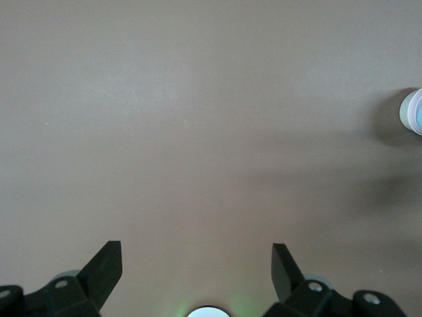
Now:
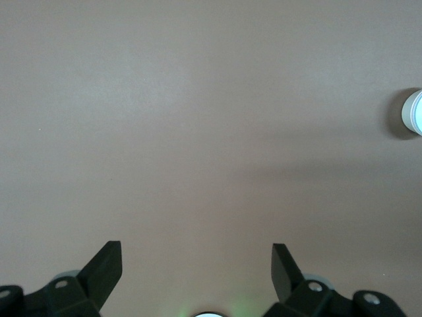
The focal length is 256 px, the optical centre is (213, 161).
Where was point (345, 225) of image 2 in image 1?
[344, 222]
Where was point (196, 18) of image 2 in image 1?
[201, 17]
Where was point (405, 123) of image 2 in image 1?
[402, 122]
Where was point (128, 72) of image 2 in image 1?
[133, 68]
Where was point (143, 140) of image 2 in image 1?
[147, 136]
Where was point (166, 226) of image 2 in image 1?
[168, 221]
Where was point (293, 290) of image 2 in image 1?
on the gripper
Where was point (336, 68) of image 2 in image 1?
[336, 67]
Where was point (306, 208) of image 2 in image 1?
[306, 204]
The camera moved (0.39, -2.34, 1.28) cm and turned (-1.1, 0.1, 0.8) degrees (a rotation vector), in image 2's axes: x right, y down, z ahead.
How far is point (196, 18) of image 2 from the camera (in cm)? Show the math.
Match in image 1: (201, 17)
Lens distortion: small
With the camera's turn undone = (201, 17) rotated by (1.1, -0.1, -0.8) degrees = (198, 11)
Disparity in y = 11 − 18 = -7 px, too small to triangulate
Depth ≈ 55.9 cm
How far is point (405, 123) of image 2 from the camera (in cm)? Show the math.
Match in image 1: (402, 122)
Lens distortion: small
With the camera's turn undone = (402, 122) rotated by (1.1, -0.1, -0.8) degrees = (401, 114)
Disparity in y = 114 − 123 = -9 px, too small to triangulate
Depth ≈ 57.9 cm
